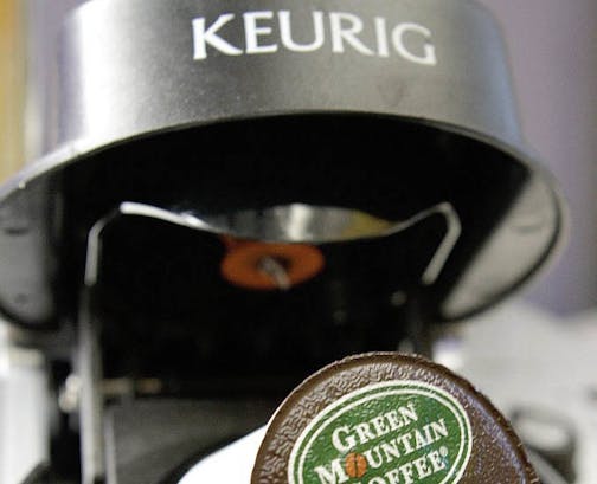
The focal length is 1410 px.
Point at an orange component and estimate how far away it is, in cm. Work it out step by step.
Location: (269, 264)
Opposite edges: (222, 264), (323, 264)
Size in the image = 323 - 222 = 101 px
Real size ≈ 2.5 cm
Depth = focal length * real size / size in the image = 1410 * 2.5 / 101 = 34.9 cm
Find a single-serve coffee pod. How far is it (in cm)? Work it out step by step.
Location: (389, 428)
Opposite edges: (270, 426), (514, 433)
Size in the image = sqrt((514 - 270)^2 + (433 - 426)^2) = 244 px
Real size ≈ 4.7 cm
Depth = focal length * real size / size in the image = 1410 * 4.7 / 244 = 27.2 cm
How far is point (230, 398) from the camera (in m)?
0.347
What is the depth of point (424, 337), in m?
0.354
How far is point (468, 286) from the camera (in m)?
0.370
